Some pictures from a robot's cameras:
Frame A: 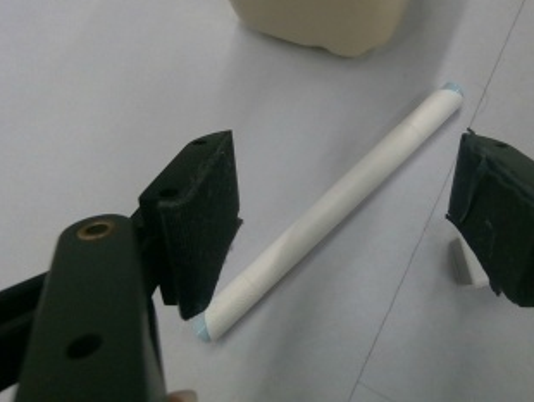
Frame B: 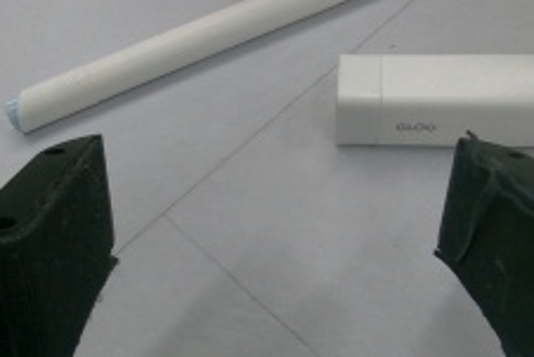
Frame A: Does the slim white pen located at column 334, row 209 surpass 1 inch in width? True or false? false
